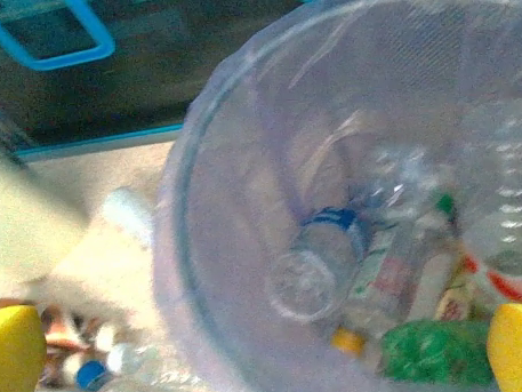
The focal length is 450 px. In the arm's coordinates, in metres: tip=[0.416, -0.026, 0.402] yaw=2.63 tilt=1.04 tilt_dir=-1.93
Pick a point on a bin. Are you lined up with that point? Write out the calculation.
Bin: pixel (201, 170)
Going straight down, the gripper lands at: (339, 386)
Offset right in the picture ≈ -0.069 m
Offset up in the picture ≈ 0.116 m
Picture right, in the arm's axes = (cos(yaw), sin(yaw)) = (cos(2.63), sin(2.63)) = (-0.872, 0.490)
Picture up, in the arm's axes = (-sin(yaw), cos(yaw)) = (-0.490, -0.872)
Move = offset right × picture right + offset up × picture up = -0.069 × (-0.872, 0.490) + 0.116 × (-0.490, -0.872) = (0.003, -0.135) m
Target = tip + move = (0.416, -0.026) + (0.003, -0.135) = (0.419, -0.161) m
Length of the move = √(0.003² + (-0.135)²) = 0.135 m
Lined up (within 0.02 m)? 0.135 ≥ 0.02, so no
